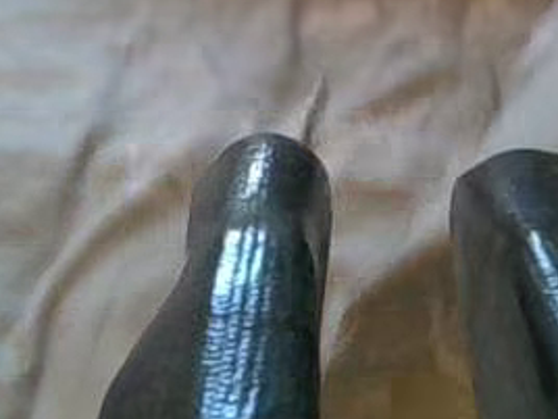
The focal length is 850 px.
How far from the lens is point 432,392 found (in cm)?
38.5

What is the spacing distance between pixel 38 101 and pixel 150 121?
0.085 m

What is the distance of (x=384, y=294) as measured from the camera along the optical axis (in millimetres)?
381

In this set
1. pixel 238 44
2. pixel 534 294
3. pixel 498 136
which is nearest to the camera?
pixel 534 294

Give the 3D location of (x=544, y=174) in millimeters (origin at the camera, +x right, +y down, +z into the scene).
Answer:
(28, -4, 90)

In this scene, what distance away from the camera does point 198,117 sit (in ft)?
1.899

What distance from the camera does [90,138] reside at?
56.3 centimetres

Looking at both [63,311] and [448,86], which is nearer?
[63,311]

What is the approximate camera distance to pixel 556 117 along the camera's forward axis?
0.396m

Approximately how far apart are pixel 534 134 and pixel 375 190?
13.5cm

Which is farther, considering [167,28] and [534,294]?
[167,28]

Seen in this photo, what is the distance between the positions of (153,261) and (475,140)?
22.7cm

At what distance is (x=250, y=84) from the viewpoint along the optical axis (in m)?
0.613

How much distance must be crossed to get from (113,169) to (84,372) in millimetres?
153

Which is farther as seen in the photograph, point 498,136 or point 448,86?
point 448,86

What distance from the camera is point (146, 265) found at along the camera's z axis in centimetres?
47.5

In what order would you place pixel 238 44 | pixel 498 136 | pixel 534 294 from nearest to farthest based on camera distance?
pixel 534 294 → pixel 498 136 → pixel 238 44

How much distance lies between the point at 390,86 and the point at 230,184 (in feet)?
1.747

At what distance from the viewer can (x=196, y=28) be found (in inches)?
26.80

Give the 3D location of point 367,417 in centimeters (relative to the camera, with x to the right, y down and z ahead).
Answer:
(4.0, 9.3, 38.6)

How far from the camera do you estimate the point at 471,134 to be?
56.3 cm

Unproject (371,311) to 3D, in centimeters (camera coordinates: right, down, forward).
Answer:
(4.1, 4.5, 38.2)

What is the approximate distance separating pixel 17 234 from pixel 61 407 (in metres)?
0.125
